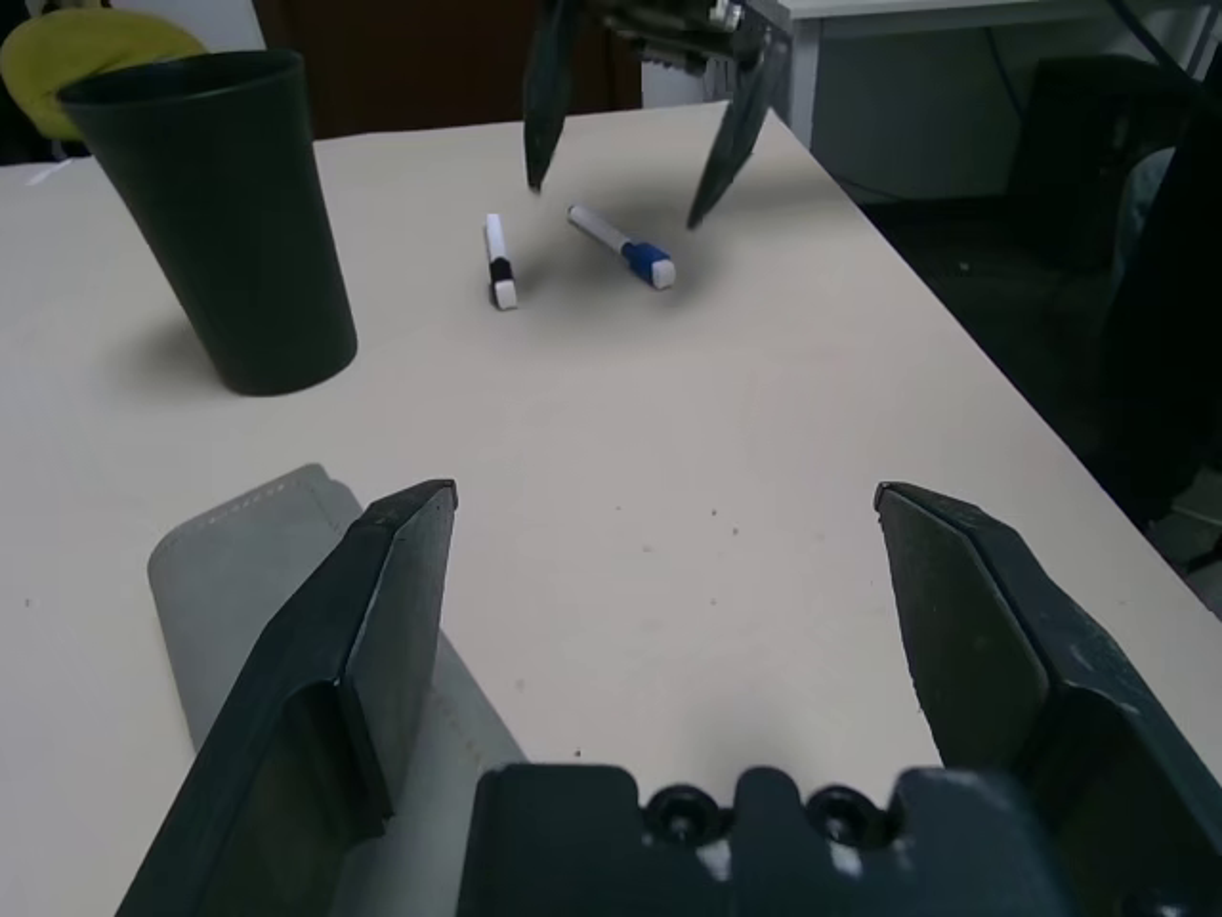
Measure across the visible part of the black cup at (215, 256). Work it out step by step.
Physical size ≈ 13.0 cm
Opposite edges: (177, 62), (242, 392)
Size in pixels = sqrt((242 - 177)^2 + (392 - 62)^2) = 336 px
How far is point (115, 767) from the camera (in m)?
0.181
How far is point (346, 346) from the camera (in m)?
0.322
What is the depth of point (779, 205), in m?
0.432
